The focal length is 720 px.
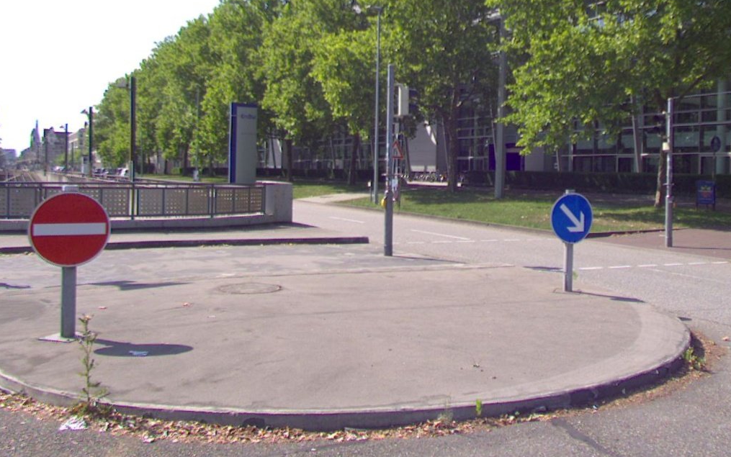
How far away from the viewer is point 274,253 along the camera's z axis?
13960 millimetres

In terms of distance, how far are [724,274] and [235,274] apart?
8.34 m

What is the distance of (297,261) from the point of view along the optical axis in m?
12.7

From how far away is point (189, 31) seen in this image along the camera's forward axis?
73.0m

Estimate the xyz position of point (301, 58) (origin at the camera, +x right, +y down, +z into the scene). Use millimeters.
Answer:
(-3831, -10051, 43538)

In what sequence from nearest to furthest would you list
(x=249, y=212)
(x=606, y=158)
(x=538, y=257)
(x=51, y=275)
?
1. (x=51, y=275)
2. (x=538, y=257)
3. (x=249, y=212)
4. (x=606, y=158)

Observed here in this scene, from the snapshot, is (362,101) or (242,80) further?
(242,80)

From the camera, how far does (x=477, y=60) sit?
33.8 meters

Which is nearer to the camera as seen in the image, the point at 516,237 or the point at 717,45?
the point at 516,237

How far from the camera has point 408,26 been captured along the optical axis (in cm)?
3437

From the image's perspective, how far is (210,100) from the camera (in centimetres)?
5742

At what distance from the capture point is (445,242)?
17714 mm

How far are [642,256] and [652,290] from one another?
509 centimetres

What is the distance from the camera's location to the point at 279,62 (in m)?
44.1

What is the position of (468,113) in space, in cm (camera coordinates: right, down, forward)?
(640, -696, 4385)

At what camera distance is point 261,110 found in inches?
2232

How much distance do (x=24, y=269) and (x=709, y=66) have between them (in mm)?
22818

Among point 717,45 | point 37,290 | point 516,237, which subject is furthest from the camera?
point 717,45

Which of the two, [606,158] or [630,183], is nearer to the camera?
[630,183]

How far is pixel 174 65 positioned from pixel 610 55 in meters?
57.8

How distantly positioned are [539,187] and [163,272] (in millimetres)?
35361

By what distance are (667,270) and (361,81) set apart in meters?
24.0

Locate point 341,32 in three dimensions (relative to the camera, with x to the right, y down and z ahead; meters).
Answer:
(-1.49, -11.88, 44.34)
